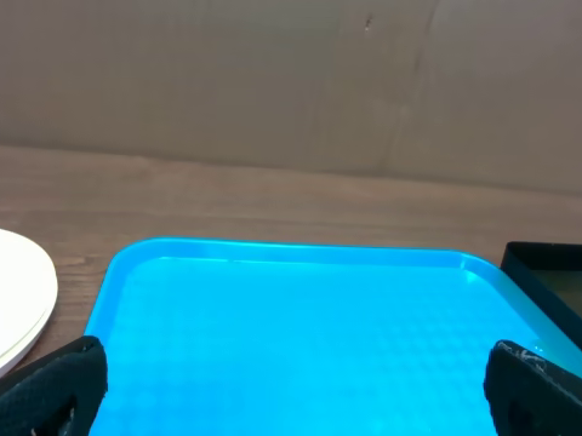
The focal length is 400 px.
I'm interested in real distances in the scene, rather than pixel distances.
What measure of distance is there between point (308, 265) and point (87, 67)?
0.391 metres

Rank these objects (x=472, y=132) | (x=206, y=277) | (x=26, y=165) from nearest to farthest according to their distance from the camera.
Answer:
(x=206, y=277) < (x=26, y=165) < (x=472, y=132)

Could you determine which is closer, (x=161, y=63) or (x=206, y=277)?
(x=206, y=277)

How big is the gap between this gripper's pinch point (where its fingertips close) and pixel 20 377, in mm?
55

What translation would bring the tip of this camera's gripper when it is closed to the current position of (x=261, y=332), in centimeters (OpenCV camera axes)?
(-2.5, 6.0, 22.8)

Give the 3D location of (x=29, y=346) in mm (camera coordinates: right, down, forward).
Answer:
(-168, 83, 253)

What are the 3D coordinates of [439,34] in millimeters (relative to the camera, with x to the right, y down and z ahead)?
(219, -270, 573)

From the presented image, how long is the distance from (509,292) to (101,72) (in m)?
0.567

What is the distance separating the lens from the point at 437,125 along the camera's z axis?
652mm

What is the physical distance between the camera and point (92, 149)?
22.67 inches

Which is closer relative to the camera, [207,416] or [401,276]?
[207,416]

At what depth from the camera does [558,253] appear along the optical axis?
46.6cm

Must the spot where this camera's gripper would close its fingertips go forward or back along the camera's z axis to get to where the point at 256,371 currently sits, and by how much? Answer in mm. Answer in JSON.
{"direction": "forward", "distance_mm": 194}

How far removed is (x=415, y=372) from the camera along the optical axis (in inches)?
12.23

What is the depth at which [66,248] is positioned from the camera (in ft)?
1.235

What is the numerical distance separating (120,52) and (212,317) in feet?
1.264

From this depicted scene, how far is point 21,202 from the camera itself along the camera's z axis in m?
0.430

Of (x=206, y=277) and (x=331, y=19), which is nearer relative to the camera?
(x=206, y=277)

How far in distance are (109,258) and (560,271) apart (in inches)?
20.49

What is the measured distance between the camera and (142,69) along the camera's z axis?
529mm

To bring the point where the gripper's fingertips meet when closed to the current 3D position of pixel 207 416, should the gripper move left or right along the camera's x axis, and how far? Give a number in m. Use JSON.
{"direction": "left", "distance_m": 0.054}

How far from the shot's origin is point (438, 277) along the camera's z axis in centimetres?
43.4

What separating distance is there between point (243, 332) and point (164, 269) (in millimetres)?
105

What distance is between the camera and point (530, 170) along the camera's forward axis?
734 millimetres

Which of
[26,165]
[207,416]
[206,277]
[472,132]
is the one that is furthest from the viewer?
[472,132]

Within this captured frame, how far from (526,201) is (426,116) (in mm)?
246

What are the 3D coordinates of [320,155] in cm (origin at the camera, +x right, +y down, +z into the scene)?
(4.8, -10.1, 64.1)
